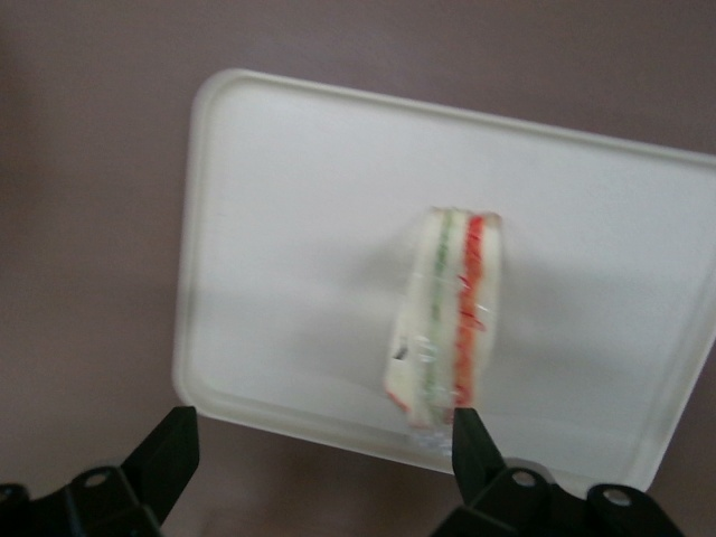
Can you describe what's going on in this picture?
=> A white tray with rounded corners lies on a plain brownish surface, with a wrapped sandwich resting on it. Two black gripper fingers reach in from the bottom of the view, and the picture is a little blurry.
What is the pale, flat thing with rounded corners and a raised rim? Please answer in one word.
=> Tray
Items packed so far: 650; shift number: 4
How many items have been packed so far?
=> 650 items
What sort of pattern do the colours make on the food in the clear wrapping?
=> It has lengthwise stripes of green and red between white layers.
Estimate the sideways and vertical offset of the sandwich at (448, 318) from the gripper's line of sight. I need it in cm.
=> Move the gripper 7 centimeters to the right and 0 centimeters up.
